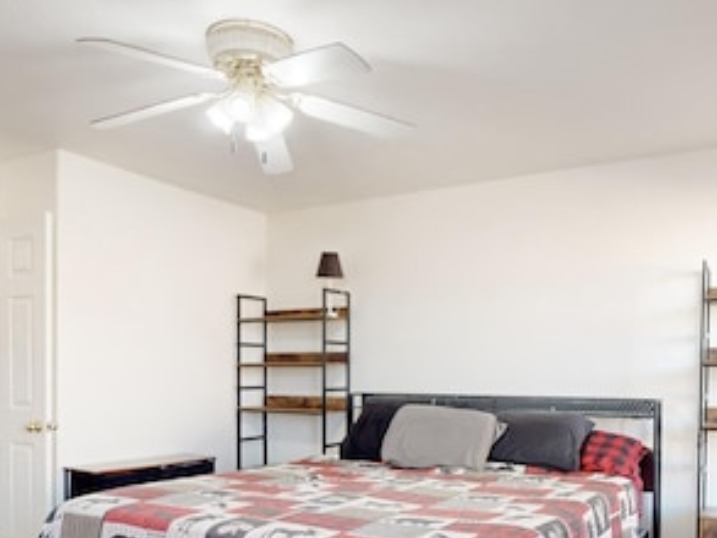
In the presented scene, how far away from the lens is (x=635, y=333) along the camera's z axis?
467 centimetres

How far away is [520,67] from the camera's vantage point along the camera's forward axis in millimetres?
3319

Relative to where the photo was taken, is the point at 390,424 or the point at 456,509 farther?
the point at 390,424

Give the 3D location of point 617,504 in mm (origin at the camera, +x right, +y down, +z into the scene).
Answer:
(1153, 1073, 3489)

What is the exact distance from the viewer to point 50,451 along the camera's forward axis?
3.95 meters

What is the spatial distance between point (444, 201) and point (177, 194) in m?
1.80

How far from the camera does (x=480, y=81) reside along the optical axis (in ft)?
11.3

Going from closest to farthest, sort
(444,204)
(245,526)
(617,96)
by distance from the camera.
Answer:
1. (245,526)
2. (617,96)
3. (444,204)

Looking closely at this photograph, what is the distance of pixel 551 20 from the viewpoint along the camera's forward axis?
2.92 metres

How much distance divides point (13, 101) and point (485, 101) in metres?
2.18

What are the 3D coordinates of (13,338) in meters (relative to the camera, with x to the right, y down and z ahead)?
(-1.99, 0.40, 4.14)

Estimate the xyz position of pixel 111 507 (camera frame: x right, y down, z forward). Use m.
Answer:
(-0.94, 0.91, 2.72)

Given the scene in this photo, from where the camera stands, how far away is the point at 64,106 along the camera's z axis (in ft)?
11.7

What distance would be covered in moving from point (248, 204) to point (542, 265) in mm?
2136

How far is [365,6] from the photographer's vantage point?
2729mm

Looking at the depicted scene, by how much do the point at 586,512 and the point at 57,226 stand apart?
10.2 ft

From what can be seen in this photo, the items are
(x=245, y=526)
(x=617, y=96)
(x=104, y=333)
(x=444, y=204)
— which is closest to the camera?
(x=245, y=526)

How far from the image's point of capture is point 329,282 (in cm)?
569

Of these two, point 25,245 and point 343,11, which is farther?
point 25,245

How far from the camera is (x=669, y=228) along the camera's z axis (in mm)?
4654

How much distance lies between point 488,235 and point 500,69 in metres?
1.94

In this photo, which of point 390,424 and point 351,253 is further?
point 351,253

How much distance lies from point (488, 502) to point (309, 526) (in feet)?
2.99
